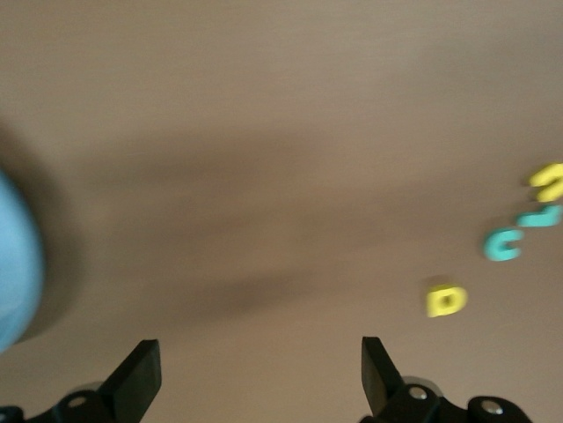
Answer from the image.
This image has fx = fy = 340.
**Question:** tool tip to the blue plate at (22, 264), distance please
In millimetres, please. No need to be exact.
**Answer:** 173

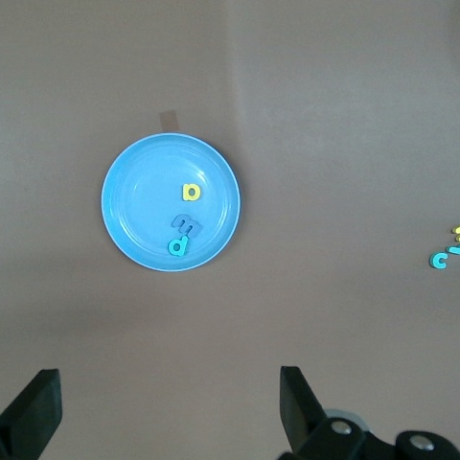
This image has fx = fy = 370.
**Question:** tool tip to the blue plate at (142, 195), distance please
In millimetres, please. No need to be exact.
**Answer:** 404

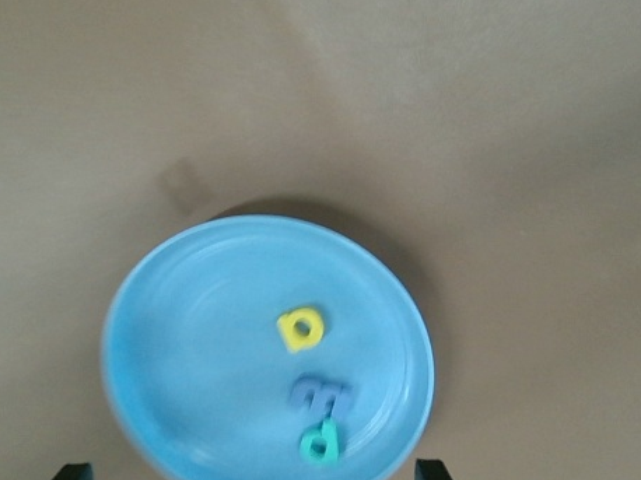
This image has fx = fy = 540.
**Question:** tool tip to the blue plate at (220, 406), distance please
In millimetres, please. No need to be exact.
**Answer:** 195

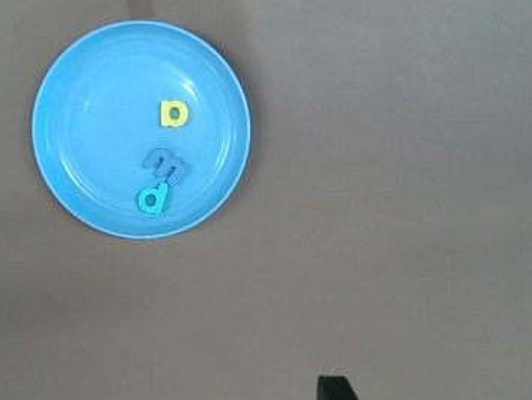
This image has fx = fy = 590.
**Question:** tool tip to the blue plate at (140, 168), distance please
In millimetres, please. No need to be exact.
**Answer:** 394

